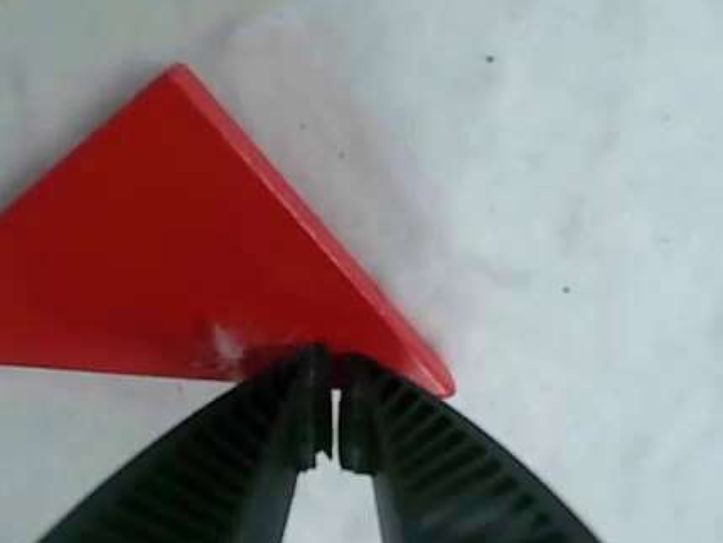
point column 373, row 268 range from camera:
12.6 centimeters.
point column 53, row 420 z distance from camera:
13.2 centimeters.
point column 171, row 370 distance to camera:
12.1 centimeters.
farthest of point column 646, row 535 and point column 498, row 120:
Point column 646, row 535.
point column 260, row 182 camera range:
10.9 centimeters.
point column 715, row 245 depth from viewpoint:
12.8 centimeters.
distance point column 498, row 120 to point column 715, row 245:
4.3 centimeters.
